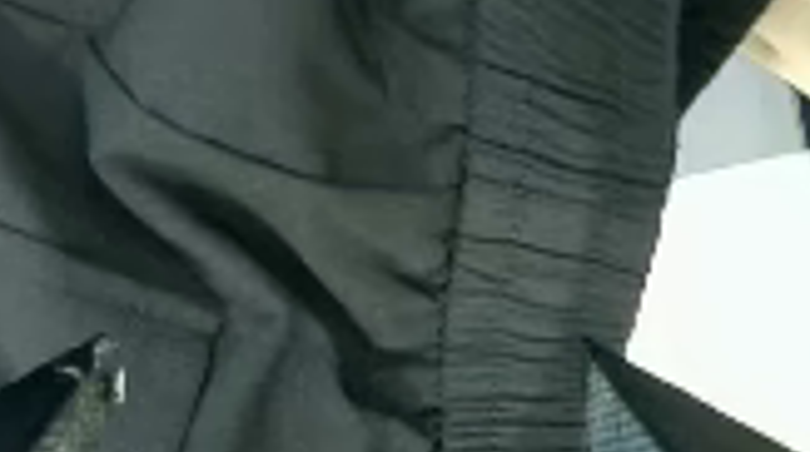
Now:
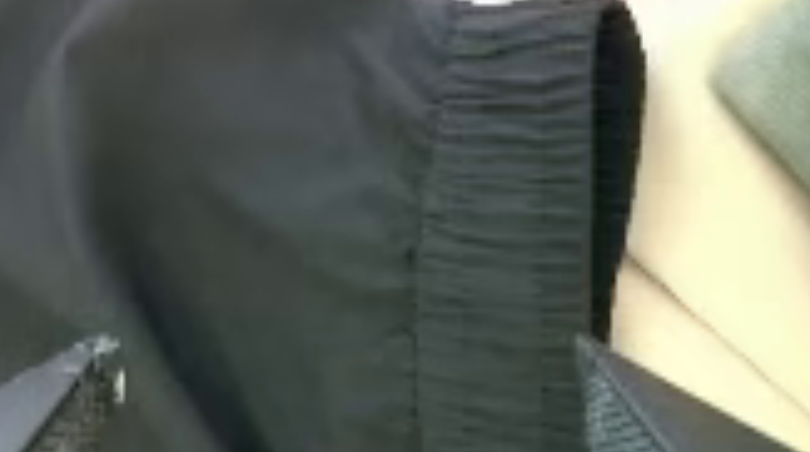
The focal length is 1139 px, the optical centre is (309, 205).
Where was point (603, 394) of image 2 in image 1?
on the gripper
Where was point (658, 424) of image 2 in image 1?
on the gripper
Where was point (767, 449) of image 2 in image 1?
on the gripper
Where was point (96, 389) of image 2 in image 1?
on the gripper
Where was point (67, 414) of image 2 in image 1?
on the gripper
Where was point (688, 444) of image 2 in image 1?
on the gripper
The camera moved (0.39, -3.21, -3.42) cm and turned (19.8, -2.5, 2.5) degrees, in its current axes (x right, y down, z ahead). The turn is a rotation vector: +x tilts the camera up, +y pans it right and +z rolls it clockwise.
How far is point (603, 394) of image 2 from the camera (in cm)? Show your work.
Same point in image 1: it moves with the camera, so can't triangulate
Depth by eye ≈ 18.1 cm
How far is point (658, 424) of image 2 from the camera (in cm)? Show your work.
Same point in image 1: it moves with the camera, so can't triangulate
Depth by eye ≈ 15.9 cm
